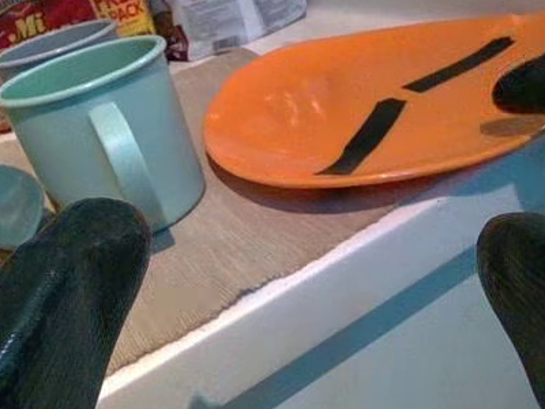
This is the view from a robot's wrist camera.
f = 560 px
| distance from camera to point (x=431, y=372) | 30.7 cm. |
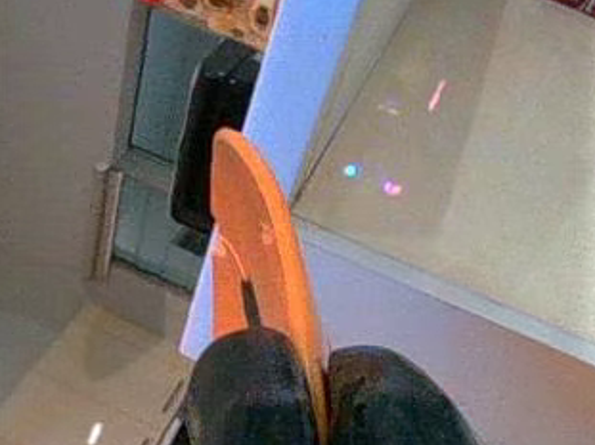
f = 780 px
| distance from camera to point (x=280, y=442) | 6.8 cm. |
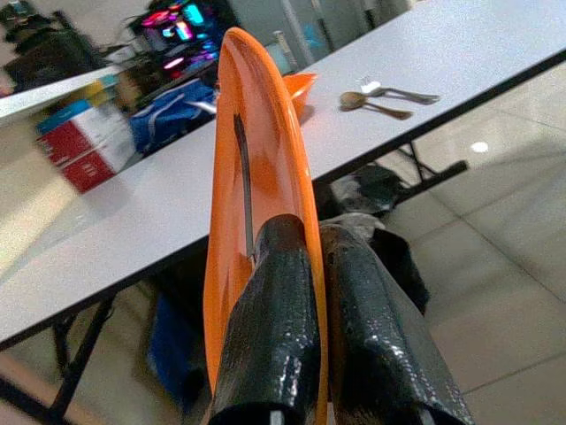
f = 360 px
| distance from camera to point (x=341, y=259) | 7.2 cm. |
